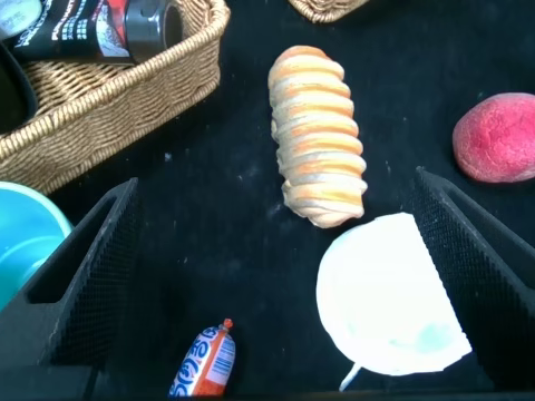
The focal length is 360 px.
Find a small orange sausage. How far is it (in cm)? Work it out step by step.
Pixel: (206, 362)
Edges: (188, 353), (232, 369)
Size in the image = sqrt((232 - 188)**2 + (369 - 353)**2) = 47 px
Physical size ~ 2.7 cm
Depth = focal length * physical size / size in the image = 360 * 2.7 / 47 = 20.7 cm
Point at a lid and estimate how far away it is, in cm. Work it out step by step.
Pixel: (387, 295)
Edges: (365, 224), (407, 374)
Size in the image = sqrt((407 - 365)**2 + (374 - 224)**2) = 156 px
Physical size ~ 10.2 cm
Depth = focal length * physical size / size in the image = 360 * 10.2 / 156 = 23.5 cm
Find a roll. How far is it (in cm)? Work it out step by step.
Pixel: (318, 133)
Edges: (276, 143), (358, 128)
Size in the image = sqrt((358 - 276)**2 + (143 - 128)**2) = 83 px
Physical size ~ 5.9 cm
Depth = focal length * physical size / size in the image = 360 * 5.9 / 83 = 25.6 cm
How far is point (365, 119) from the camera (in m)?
0.304
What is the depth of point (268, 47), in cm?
31.9
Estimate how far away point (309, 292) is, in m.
0.249
